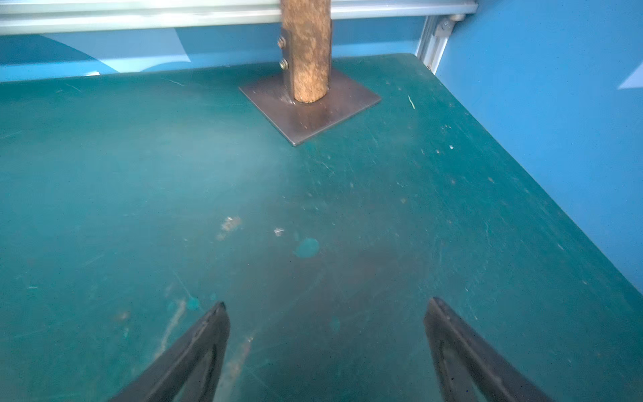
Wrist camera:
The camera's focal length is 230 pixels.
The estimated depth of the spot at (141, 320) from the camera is 151 mm.
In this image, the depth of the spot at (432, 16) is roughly 390 mm.
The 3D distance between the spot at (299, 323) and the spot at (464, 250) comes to 146 mm.
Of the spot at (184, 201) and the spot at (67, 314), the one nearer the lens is the spot at (67, 314).
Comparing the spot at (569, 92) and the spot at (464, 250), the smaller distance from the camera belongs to the spot at (464, 250).
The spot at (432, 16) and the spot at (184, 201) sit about 467 mm from each other.
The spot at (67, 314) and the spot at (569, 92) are 461 mm apart.
